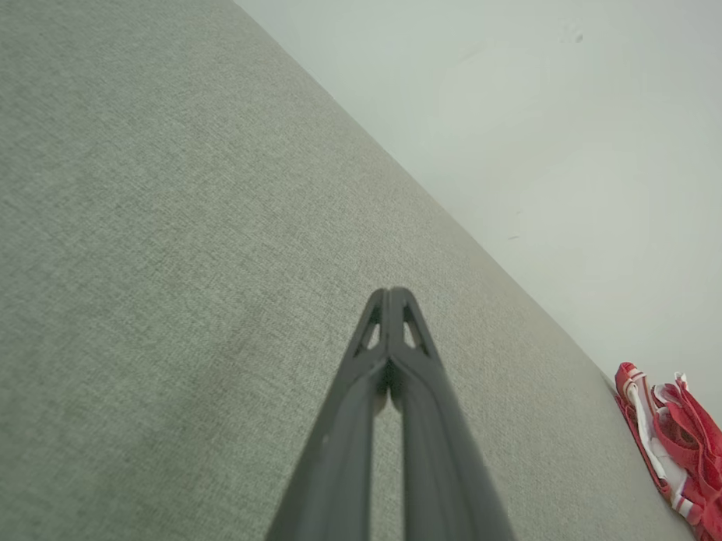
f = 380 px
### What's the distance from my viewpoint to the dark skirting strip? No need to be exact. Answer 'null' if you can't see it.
null

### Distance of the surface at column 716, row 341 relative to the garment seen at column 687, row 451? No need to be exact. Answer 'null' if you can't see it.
About 39 centimeters, straight-line.

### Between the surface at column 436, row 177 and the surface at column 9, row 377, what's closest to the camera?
Closer: the surface at column 9, row 377

